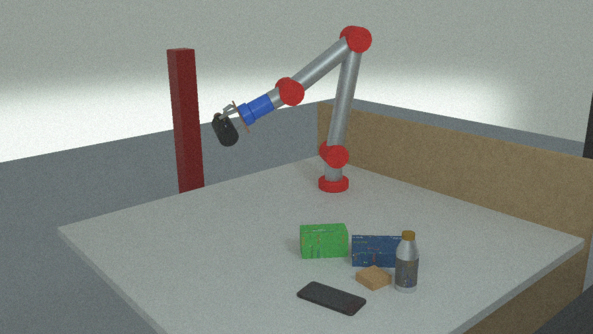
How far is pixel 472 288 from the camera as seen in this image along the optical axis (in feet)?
4.16

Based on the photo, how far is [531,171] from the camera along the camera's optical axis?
1.58m

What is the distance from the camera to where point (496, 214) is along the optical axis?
1.67 m

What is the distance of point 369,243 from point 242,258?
1.101ft

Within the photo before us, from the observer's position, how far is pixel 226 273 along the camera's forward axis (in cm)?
135.2

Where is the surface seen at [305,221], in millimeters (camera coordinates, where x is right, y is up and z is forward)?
(27, -164, 1647)

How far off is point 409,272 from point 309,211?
54.2 cm

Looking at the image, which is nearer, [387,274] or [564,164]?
[387,274]

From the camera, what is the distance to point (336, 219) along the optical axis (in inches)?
65.06

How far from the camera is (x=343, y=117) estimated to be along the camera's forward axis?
1.81m

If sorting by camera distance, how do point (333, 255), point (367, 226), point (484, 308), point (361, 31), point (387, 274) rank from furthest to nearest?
point (361, 31)
point (367, 226)
point (333, 255)
point (387, 274)
point (484, 308)

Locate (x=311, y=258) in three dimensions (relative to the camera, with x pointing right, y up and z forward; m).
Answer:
(0.039, -0.238, 1.416)

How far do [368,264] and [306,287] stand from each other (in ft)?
0.63

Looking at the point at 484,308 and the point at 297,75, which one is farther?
the point at 297,75

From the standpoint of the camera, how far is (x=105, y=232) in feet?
5.22

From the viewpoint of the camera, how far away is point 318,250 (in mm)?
1411

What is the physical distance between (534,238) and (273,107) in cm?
86.6
